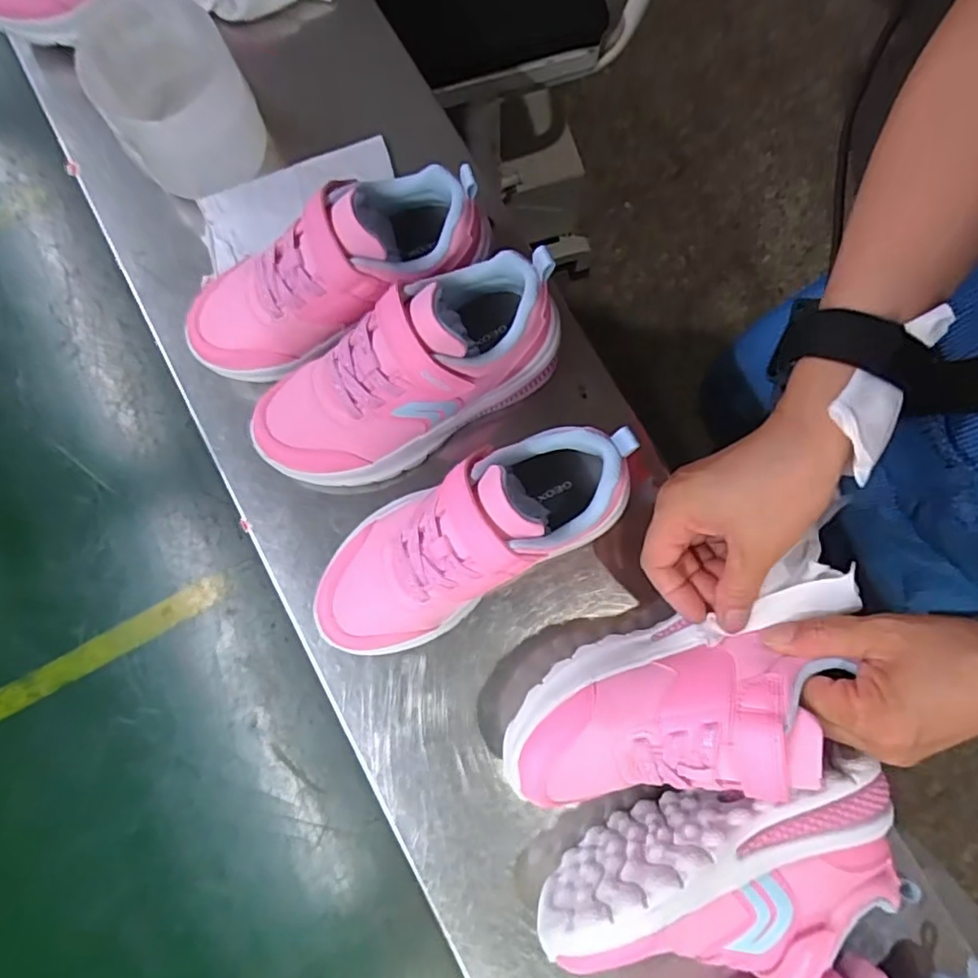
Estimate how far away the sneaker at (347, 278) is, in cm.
37.9
